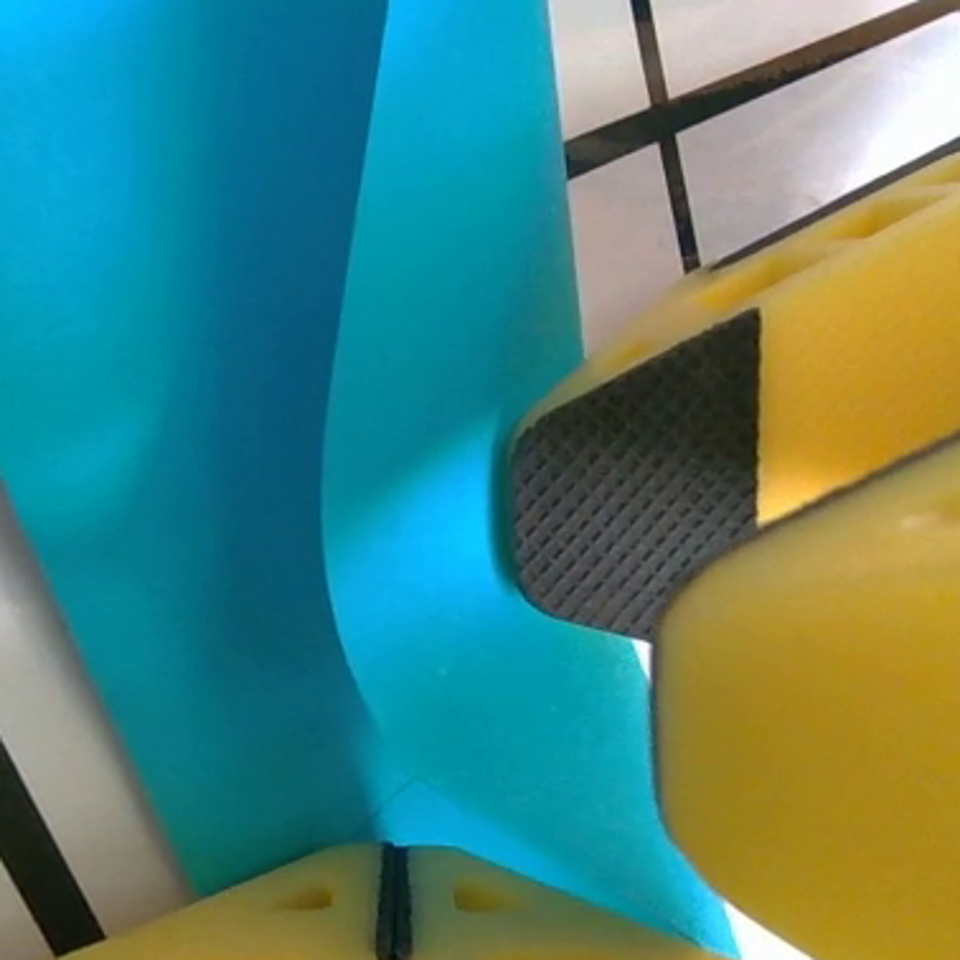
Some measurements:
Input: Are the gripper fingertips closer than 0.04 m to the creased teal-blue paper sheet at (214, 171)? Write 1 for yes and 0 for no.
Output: 0
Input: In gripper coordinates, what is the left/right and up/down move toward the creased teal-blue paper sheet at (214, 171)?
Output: 0.013 m left and 0.063 m up
